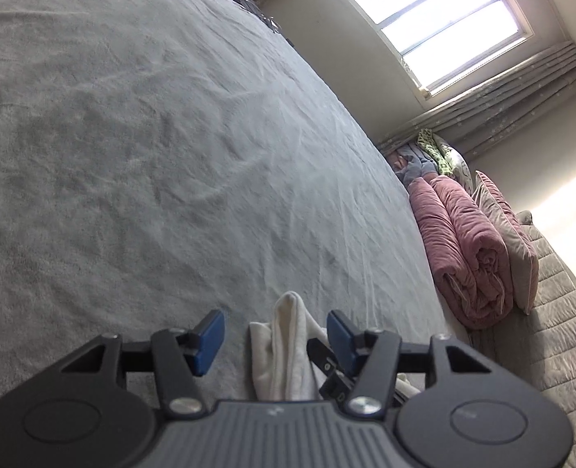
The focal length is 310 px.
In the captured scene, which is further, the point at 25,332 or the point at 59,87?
the point at 59,87

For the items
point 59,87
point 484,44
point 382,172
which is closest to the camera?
point 59,87

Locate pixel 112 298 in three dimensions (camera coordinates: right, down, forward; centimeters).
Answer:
(-9.4, 3.4, 14.3)

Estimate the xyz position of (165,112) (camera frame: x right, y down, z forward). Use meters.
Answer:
(-0.115, -0.117, 0.258)

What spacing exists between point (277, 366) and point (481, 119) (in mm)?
2638

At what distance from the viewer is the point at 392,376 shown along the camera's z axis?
0.238ft

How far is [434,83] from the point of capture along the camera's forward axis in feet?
7.063

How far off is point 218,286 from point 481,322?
4.410 feet

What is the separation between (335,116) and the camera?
0.992m

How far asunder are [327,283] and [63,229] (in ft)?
0.927

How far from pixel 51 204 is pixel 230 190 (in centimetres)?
16.6

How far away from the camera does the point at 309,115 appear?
0.707 meters

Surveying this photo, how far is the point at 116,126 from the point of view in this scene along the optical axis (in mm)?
203

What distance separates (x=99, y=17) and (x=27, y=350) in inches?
13.94

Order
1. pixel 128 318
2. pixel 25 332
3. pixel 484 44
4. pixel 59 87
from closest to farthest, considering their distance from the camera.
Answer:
1. pixel 25 332
2. pixel 128 318
3. pixel 59 87
4. pixel 484 44

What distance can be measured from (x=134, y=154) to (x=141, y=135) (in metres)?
0.026

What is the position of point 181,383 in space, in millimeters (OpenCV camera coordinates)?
(-26, 37, 67)

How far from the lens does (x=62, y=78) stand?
0.566ft

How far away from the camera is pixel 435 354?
0.079m

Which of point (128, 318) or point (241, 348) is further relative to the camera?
point (241, 348)

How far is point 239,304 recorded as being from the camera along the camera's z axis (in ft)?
0.724

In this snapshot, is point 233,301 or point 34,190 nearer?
point 34,190

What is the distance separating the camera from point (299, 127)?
577 mm
